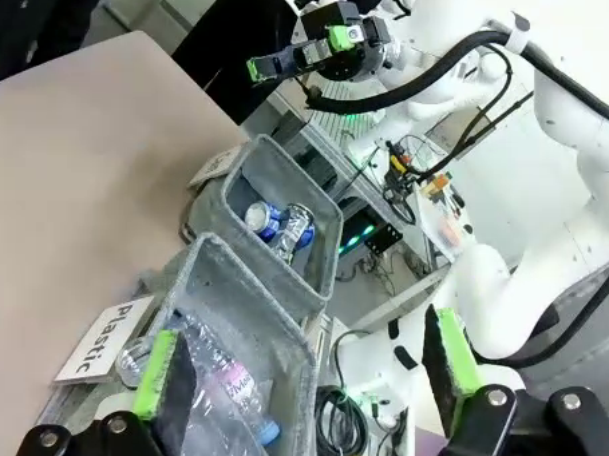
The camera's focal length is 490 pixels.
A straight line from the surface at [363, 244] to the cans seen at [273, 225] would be 52.8 inches long.
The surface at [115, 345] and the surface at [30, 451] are 13.0 inches apart.
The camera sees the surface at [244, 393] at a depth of 19.7 inches.
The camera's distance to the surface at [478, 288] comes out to 32.6 inches.
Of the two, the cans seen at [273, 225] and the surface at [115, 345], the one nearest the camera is the surface at [115, 345].
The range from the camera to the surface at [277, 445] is 19.5 inches.
